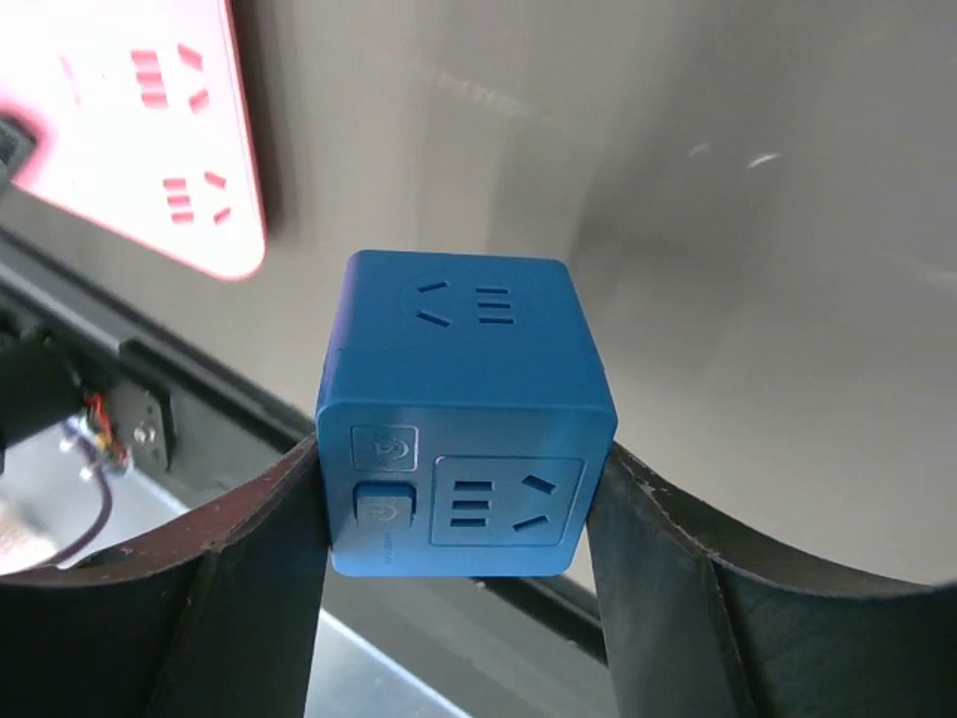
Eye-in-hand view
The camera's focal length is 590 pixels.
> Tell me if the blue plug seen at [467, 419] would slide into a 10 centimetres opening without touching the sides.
yes
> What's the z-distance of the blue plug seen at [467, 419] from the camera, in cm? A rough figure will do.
Depth: 11 centimetres.
